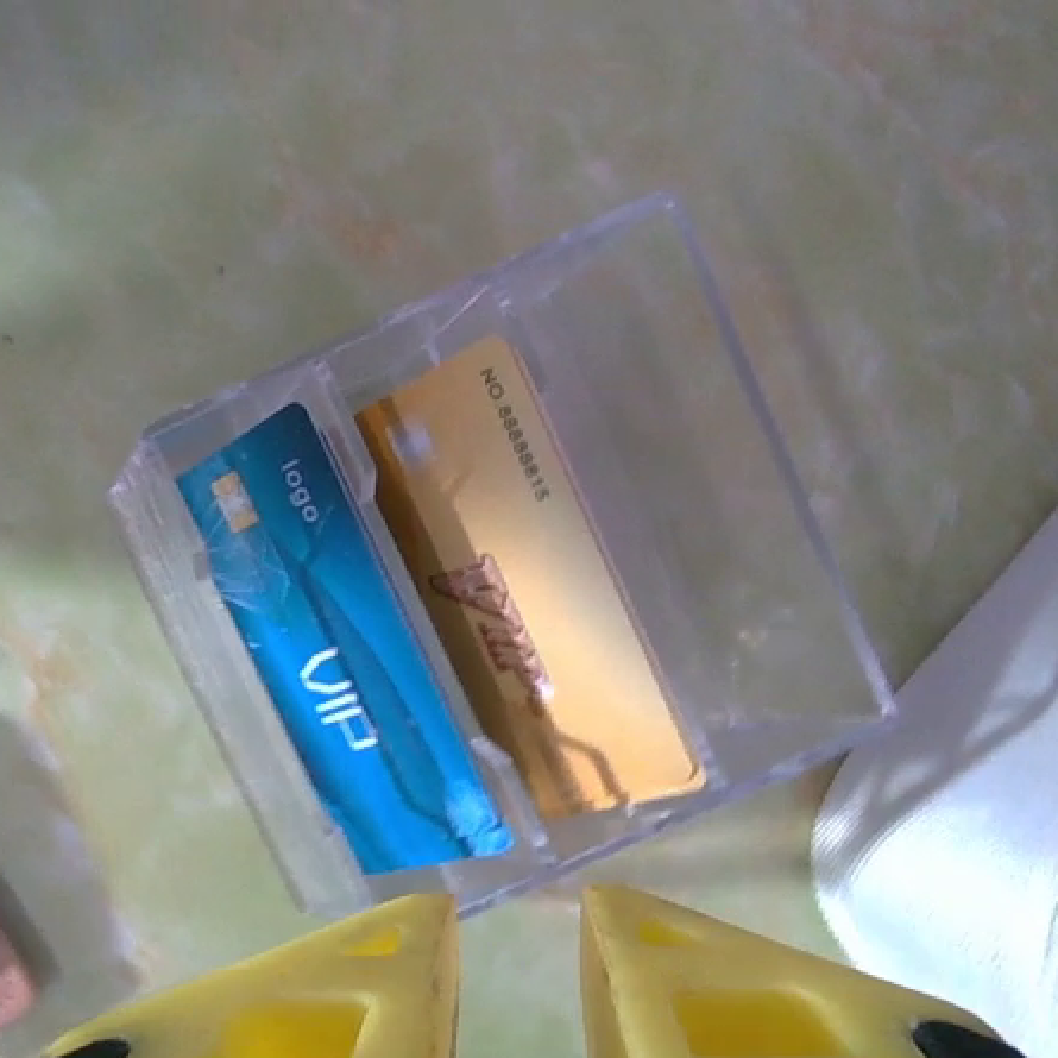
Query: Making a two-panel strip of the gold card at column 483, row 512 and the teal credit card at column 298, row 571 arranged as they are in the photo, which panel goes on the right, the teal credit card at column 298, row 571 or the gold card at column 483, row 512?
Result: The gold card
Query: True or false: from the camera, it is false that the teal credit card at column 298, row 571 is left of the gold card at column 483, row 512?
Result: False
